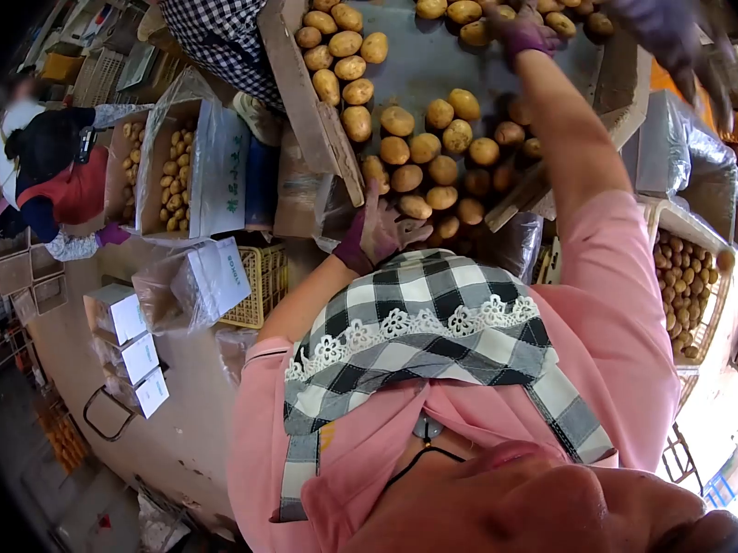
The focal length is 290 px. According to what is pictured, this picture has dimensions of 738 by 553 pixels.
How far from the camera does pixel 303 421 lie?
193 millimetres

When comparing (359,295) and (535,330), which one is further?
(359,295)

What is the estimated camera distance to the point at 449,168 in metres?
0.409

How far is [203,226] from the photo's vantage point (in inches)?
27.31

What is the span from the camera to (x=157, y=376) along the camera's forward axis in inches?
57.03

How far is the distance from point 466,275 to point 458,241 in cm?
48.4

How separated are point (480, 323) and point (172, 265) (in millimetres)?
970

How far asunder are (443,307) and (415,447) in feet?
0.392

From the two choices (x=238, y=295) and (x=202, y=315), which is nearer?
(x=202, y=315)

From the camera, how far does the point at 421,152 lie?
15.65 inches

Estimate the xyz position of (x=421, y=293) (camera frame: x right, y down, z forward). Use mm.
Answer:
(48, 16, 260)

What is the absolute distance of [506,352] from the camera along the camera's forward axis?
0.178 meters

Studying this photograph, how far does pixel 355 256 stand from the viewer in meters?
0.405

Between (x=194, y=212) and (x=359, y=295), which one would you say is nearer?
(x=359, y=295)

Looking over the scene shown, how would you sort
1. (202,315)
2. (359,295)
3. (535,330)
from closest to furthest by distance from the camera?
(535,330) < (359,295) < (202,315)

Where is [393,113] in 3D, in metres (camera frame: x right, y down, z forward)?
(0.032, -0.242, 0.373)

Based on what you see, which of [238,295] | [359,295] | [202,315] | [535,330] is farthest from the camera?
[238,295]

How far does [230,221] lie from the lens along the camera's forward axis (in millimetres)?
832

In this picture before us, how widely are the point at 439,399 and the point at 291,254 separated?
135.5 centimetres

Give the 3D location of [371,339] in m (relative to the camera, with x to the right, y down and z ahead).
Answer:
(0.001, 0.048, 0.217)

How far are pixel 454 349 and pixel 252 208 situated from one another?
905mm

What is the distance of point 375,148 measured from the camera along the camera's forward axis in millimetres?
431

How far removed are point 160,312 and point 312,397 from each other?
1071mm
